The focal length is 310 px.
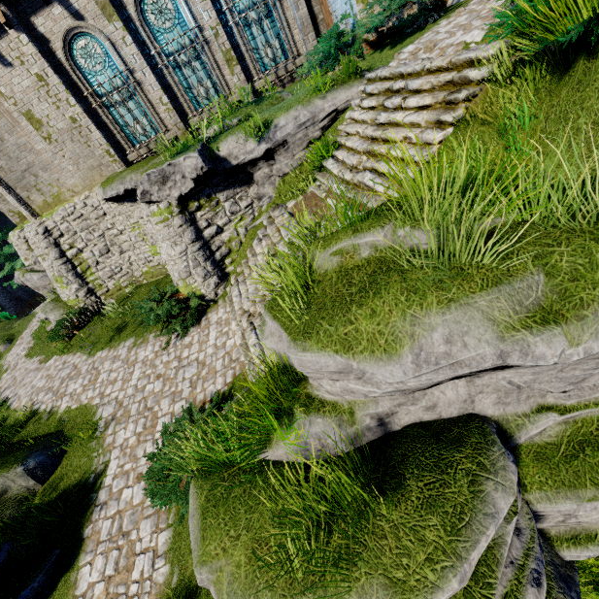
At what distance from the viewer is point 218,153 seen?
9455mm

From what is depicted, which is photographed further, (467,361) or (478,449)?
(478,449)

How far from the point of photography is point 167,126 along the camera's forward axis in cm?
1263

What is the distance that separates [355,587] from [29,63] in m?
16.9

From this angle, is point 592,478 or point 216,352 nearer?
point 592,478

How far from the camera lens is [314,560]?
2.71 meters

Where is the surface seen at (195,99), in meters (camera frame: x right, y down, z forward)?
(-4.17, -8.04, 12.34)

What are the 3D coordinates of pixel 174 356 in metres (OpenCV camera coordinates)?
(-3.78, 1.72, 9.35)

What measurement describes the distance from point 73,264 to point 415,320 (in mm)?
16460

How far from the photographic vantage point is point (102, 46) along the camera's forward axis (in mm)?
10977

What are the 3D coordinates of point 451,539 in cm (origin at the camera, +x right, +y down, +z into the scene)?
(120, 188, 248)

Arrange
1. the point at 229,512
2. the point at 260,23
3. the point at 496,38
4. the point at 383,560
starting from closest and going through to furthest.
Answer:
the point at 383,560, the point at 229,512, the point at 496,38, the point at 260,23

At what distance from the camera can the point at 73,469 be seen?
7857 mm

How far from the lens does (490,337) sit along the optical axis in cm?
250

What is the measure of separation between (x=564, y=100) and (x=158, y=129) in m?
13.4

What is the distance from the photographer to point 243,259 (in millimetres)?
10449

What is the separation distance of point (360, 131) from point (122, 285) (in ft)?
42.2

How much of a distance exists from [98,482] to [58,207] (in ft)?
39.2

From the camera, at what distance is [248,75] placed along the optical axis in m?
12.1

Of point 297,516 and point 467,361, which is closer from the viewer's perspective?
point 467,361

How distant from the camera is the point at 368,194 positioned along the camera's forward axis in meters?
6.71

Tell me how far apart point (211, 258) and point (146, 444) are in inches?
221

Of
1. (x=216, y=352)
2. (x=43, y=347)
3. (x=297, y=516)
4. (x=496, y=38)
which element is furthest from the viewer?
(x=43, y=347)
